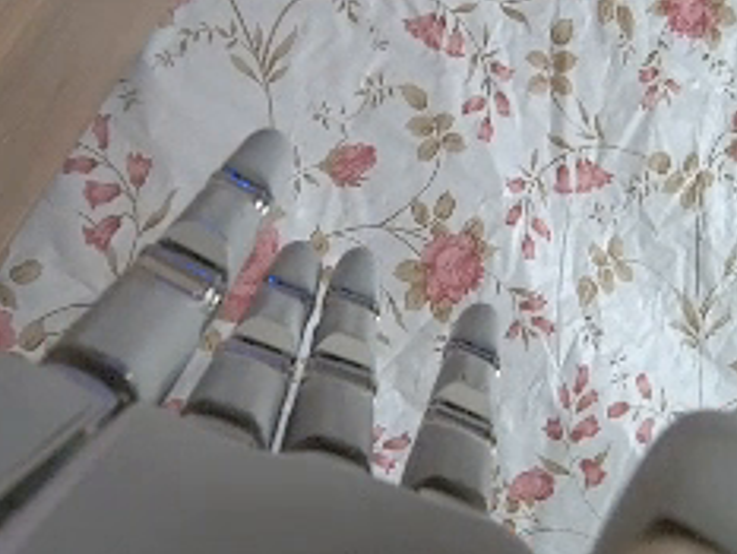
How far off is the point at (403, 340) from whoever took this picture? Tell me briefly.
Depth: 59.8 cm.
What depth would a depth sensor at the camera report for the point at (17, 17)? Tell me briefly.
35.6 cm.
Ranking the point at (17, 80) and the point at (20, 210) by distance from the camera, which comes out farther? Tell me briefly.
The point at (20, 210) sits farther back.
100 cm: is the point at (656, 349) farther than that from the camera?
No.
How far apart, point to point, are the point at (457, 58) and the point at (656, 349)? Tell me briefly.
I'd say 30.6 cm.
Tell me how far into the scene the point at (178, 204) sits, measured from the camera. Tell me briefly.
I'd estimate 55.9 cm.
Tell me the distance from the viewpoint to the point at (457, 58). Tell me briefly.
61.0 cm or so.
